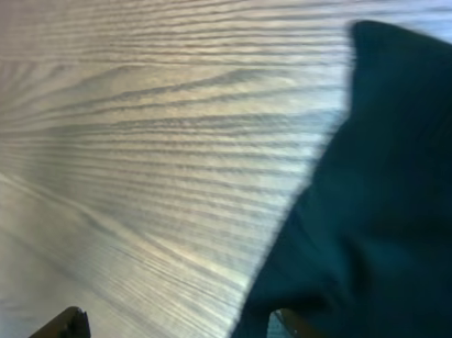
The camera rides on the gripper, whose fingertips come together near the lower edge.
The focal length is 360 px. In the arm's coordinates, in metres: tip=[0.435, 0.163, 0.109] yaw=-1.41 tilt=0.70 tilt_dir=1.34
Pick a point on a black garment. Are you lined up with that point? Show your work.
Black garment: at (398, 265)
Where the gripper would land if it went straight down: (316, 232)
Error right in the picture ≈ 0.038 m
Error up in the picture ≈ -0.009 m
Picture right, in the arm's axes = (cos(yaw), sin(yaw)) = (cos(-1.41), sin(-1.41)) = (0.160, -0.987)
Picture up, in the arm's axes = (-sin(yaw), cos(yaw)) = (0.987, 0.160)
Move = error right × picture right + error up × picture up = 0.038 × (0.160, -0.987) + (-0.009) × (0.987, 0.160) = (-0.003, -0.039) m
New position = tip + move = (0.435, 0.163) + (-0.003, -0.039) = (0.432, 0.124) m
Length of the move = √((-0.003)² + (-0.039)²) = 0.039 m
Lined up (within 0.02 m)? 0.039 ≥ 0.02, so no
